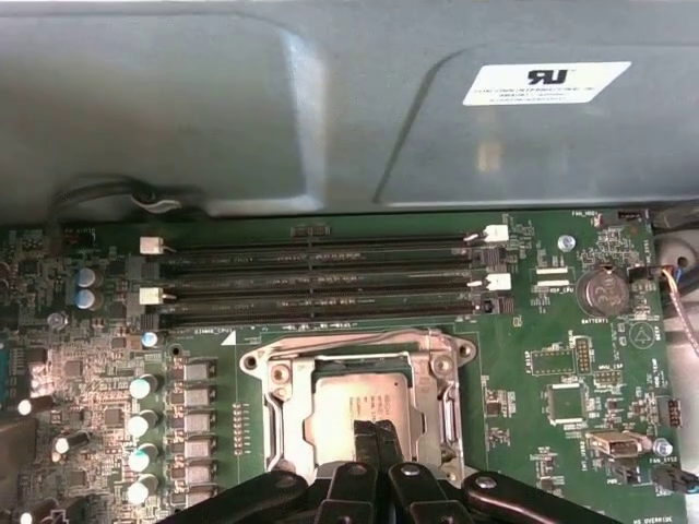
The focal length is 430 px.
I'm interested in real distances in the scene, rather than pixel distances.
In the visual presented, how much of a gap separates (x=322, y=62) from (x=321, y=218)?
11.3cm

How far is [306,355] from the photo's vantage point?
0.185 metres

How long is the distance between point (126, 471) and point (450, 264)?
0.163 meters

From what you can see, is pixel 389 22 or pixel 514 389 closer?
pixel 389 22

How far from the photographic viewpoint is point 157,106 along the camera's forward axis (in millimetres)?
103

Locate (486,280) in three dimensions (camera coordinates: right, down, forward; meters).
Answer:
(0.058, 0.006, 0.183)

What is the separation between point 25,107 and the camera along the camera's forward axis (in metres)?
0.100

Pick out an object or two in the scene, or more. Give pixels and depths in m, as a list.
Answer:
- green motherboard [547, 361]: 0.194 m
- thin silver cpu cover [362, 352]: 0.187 m

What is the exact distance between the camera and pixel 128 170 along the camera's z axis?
14.3 centimetres

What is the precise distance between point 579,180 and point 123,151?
162 mm

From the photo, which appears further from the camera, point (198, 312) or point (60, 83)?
point (198, 312)

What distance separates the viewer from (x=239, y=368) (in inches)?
7.29

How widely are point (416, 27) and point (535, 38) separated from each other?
0.022 metres

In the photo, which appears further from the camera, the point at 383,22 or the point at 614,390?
the point at 614,390

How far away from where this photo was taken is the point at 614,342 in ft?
0.645

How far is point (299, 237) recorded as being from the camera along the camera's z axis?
192 mm

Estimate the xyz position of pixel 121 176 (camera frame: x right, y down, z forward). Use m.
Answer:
(-0.078, -0.031, 0.147)

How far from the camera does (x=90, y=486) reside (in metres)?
0.177
